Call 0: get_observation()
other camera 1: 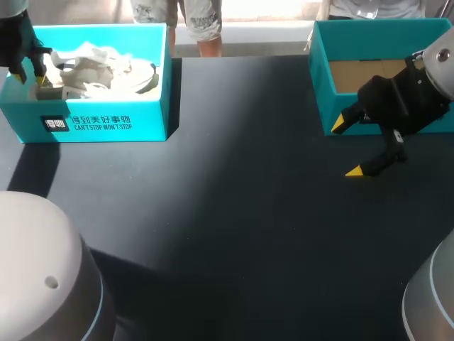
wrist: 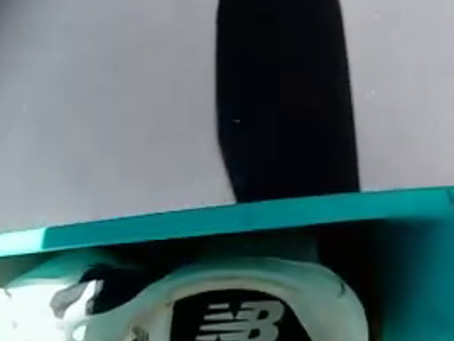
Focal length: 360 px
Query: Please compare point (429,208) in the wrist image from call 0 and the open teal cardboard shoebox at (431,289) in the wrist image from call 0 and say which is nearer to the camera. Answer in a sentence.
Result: Of point (429,208) in the wrist image from call 0 and the open teal cardboard shoebox at (431,289) in the wrist image from call 0, the lower depth value goes to point (429,208) in the wrist image from call 0.
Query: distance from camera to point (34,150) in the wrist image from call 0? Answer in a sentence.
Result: Point (34,150) in the wrist image from call 0 lies at roughly 11.1 inches from the camera.
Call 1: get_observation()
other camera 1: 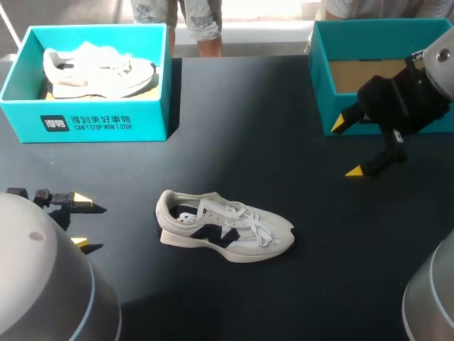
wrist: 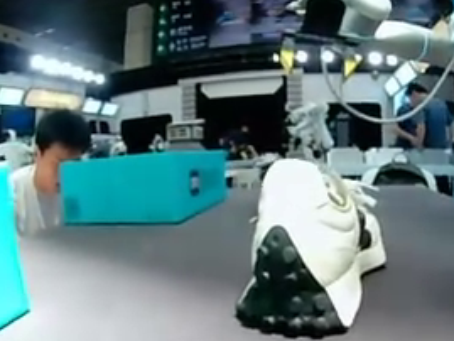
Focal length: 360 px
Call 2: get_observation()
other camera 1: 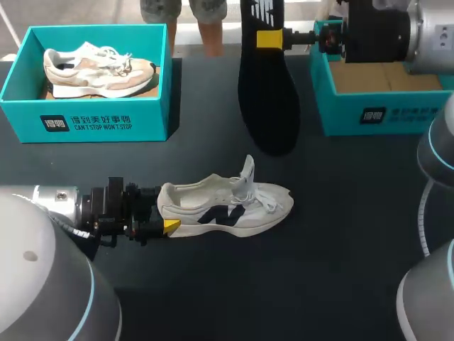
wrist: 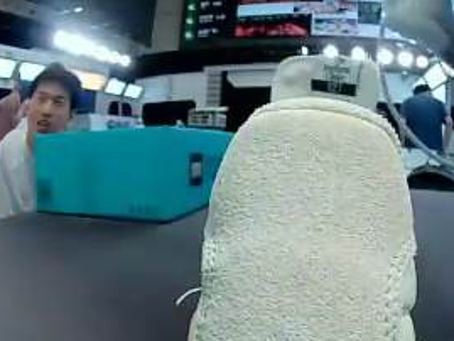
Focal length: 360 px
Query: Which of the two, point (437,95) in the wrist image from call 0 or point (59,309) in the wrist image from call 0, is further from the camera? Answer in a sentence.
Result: Of point (437,95) in the wrist image from call 0 and point (59,309) in the wrist image from call 0, the more distant from the viewpoint is point (437,95) in the wrist image from call 0.
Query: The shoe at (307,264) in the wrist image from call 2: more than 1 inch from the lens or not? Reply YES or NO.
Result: YES
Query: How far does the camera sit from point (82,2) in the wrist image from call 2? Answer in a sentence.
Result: Measured from the camera, point (82,2) in the wrist image from call 2 is 227.3 inches away.
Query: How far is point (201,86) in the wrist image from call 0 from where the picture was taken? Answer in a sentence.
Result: Relative to the camera, point (201,86) in the wrist image from call 0 sits at a depth of 10.5 inches.
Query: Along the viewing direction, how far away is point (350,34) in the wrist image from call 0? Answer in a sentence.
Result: Point (350,34) in the wrist image from call 0 sits 10.1 inches from the camera.
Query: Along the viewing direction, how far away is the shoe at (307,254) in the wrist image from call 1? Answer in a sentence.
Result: The camera depth at the shoe at (307,254) in the wrist image from call 1 is 9.1 inches.
